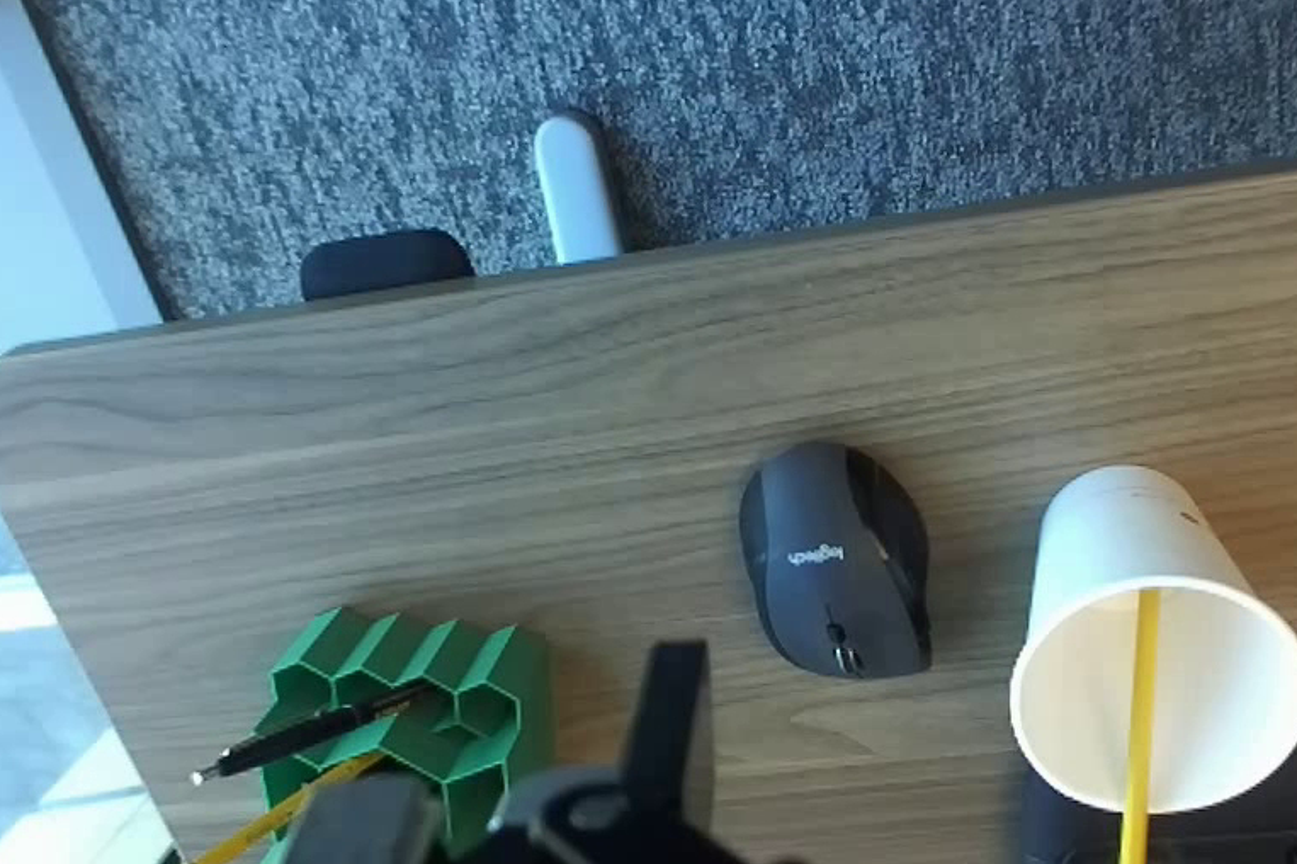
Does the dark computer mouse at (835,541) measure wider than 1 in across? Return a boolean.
true
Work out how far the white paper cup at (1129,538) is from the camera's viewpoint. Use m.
The white paper cup at (1129,538) sits about 0.405 m away.
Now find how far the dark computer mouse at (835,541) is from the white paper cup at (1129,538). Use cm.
My estimate is 10.6 cm.
